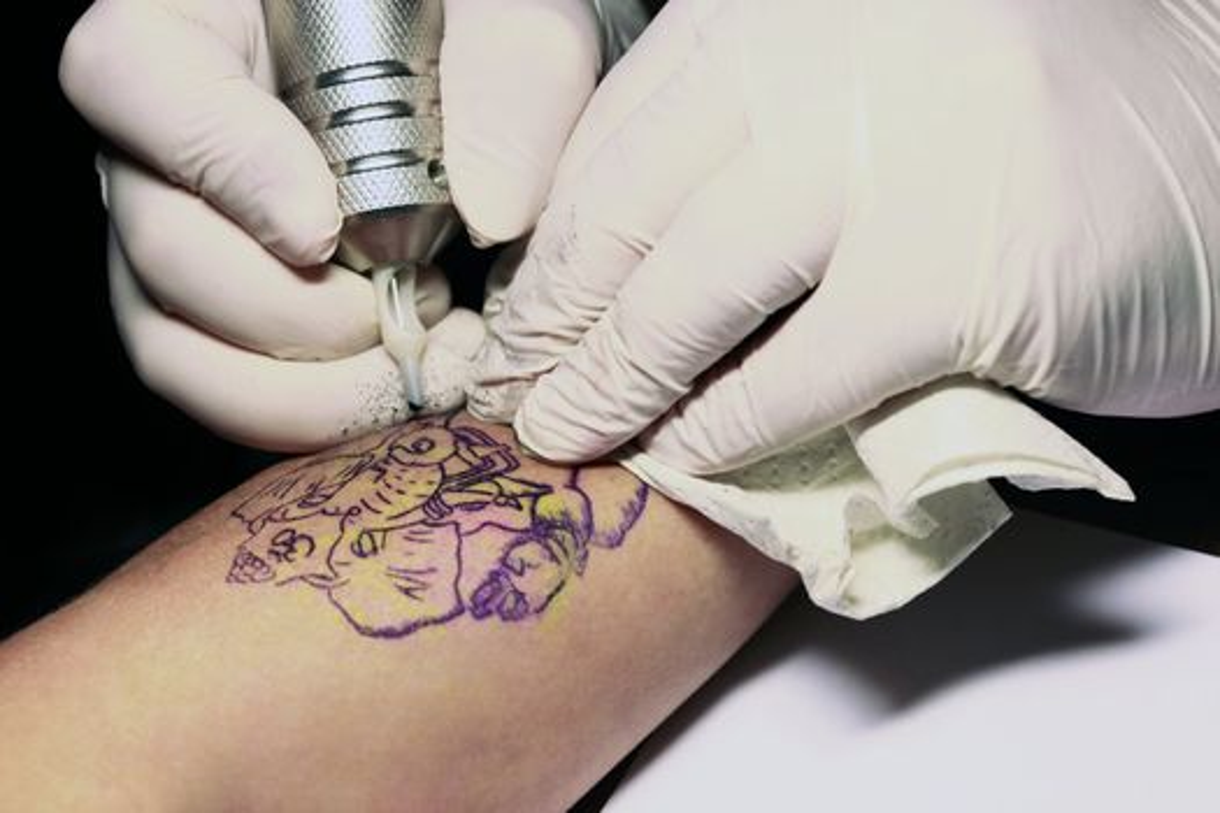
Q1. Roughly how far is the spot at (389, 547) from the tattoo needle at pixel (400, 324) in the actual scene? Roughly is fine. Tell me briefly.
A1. Just about 42 mm.

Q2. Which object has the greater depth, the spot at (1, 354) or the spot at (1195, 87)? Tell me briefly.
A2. The spot at (1, 354) is the farther one.

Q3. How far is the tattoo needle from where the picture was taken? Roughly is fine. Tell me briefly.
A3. Roughly 304 mm from the viewpoint.

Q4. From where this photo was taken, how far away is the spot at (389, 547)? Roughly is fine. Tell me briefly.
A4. Estimated at 280 mm.

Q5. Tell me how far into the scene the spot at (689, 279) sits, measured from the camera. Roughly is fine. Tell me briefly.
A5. Estimated at 272 mm.

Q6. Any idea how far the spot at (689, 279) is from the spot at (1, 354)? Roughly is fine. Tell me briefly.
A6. I'd say 163 mm.

